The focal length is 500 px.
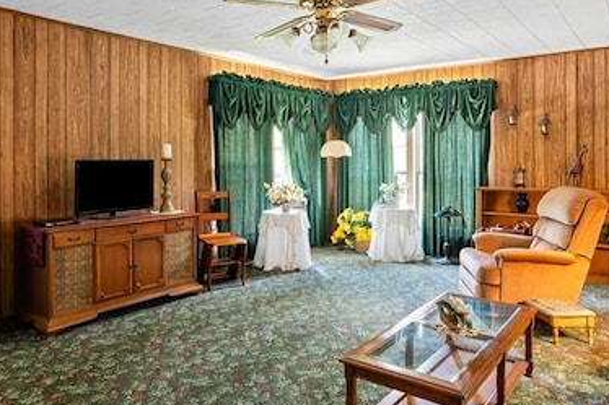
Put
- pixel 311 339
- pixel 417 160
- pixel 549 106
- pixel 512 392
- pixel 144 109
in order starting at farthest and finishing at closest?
pixel 417 160
pixel 549 106
pixel 144 109
pixel 311 339
pixel 512 392

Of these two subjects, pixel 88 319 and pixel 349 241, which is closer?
pixel 88 319

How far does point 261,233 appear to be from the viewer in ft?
20.2

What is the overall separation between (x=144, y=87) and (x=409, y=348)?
386 centimetres

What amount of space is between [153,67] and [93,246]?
6.94 feet

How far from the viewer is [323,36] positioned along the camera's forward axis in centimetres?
281

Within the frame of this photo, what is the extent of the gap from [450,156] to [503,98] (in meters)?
0.99

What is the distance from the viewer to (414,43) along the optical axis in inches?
211

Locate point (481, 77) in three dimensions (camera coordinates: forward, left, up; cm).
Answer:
(656, -230, 166)

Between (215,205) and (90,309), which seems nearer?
(90,309)

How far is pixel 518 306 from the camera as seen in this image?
3.20 m

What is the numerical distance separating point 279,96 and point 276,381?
4.42 m

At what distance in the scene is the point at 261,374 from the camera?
10.3 ft

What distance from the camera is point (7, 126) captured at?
401 centimetres

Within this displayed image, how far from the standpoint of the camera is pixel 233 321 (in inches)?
163

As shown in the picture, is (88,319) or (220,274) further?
(220,274)

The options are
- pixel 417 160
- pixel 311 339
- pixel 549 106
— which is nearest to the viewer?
pixel 311 339

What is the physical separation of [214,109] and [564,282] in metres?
3.99

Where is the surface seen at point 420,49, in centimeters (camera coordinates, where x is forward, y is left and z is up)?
(569, -133, 176)

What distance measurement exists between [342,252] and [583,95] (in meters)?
3.57

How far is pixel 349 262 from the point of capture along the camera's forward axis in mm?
6455

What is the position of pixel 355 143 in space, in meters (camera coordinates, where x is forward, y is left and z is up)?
(7.57, -0.77, 0.90)

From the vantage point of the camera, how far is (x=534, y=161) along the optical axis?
6304 millimetres
